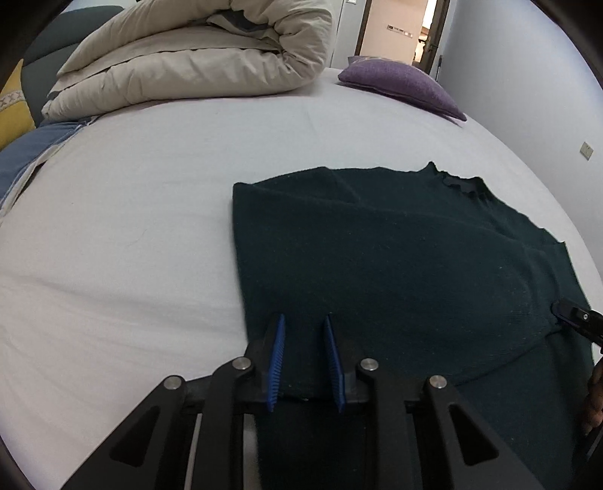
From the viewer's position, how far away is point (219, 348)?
0.363ft

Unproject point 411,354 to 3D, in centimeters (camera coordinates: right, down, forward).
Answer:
(6.3, 5.4, 11.4)

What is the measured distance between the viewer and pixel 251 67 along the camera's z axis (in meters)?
0.324

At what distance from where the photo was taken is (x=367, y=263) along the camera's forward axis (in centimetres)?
14.4

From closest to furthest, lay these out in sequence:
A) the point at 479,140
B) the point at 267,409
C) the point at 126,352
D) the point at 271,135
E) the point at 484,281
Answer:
the point at 267,409 < the point at 126,352 < the point at 484,281 < the point at 271,135 < the point at 479,140

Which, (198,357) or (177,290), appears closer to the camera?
(198,357)

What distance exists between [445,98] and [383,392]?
82.8cm

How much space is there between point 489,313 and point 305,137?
275 mm

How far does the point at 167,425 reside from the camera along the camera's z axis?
4.5cm

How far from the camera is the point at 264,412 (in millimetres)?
66

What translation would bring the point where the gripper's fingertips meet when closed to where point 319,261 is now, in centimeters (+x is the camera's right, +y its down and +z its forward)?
(1.1, -3.4, 1.3)

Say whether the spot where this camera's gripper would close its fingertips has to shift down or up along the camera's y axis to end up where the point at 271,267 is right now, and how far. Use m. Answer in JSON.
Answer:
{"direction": "up", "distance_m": 0.030}

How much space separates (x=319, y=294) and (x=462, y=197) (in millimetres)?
230

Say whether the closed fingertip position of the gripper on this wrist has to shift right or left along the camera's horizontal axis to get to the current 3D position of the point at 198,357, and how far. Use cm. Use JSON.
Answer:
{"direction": "left", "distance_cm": 5.4}

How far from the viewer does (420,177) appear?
0.755 ft

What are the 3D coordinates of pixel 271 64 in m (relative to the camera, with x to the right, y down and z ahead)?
(-0.059, -0.373, 0.325)

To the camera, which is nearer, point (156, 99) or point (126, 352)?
point (126, 352)

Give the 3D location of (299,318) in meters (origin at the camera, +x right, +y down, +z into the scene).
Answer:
(-0.002, 0.032, 0.122)

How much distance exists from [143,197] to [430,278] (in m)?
0.248

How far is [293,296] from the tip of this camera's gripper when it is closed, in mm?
15

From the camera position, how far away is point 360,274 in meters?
0.139

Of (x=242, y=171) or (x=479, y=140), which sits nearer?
(x=242, y=171)

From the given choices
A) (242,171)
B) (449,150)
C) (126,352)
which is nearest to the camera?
(126,352)

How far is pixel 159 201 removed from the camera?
170 millimetres

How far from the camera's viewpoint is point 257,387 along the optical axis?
7.0 centimetres

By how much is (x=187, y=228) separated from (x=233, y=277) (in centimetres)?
5.8

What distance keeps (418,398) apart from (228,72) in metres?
0.520
